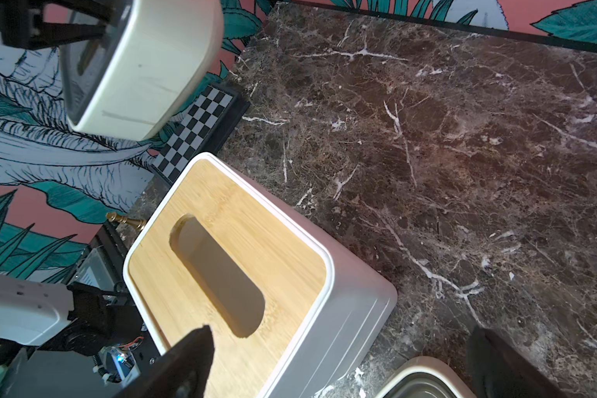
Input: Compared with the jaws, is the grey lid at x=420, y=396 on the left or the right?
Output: Right.
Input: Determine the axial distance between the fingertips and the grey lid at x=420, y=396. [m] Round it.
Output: About 0.09 metres.
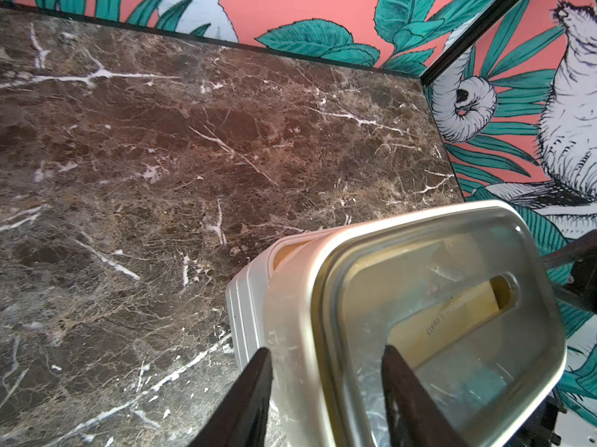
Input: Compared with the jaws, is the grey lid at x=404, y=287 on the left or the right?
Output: Right.
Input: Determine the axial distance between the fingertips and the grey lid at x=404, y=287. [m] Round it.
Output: About 0.04 metres.
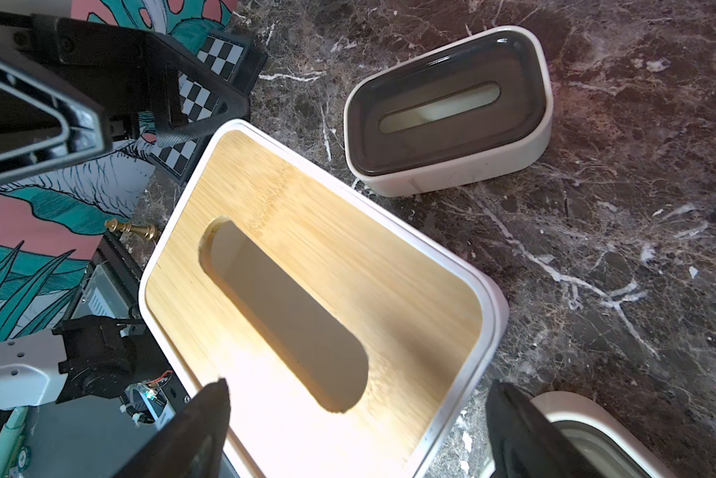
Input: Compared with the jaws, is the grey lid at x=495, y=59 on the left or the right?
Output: Right.
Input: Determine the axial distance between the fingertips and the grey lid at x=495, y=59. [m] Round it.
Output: About 0.27 metres.
